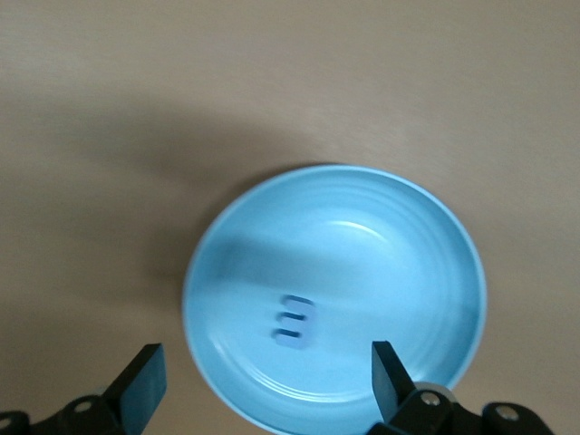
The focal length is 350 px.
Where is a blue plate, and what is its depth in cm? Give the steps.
Pixel: (435, 272)
Endpoints: (198, 368), (464, 229)
Apparent size = √((464 - 198)² + (368 - 229)²) = 300 px
Physical size ≈ 19.5 cm
Distance from the camera = focal length · physical size / apparent size = 350 · 19.5 / 300 = 22.8 cm
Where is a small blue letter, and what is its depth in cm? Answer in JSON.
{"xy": [294, 320], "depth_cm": 24.4}
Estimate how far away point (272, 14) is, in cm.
21.3
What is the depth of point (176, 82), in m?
0.220
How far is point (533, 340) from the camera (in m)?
0.260
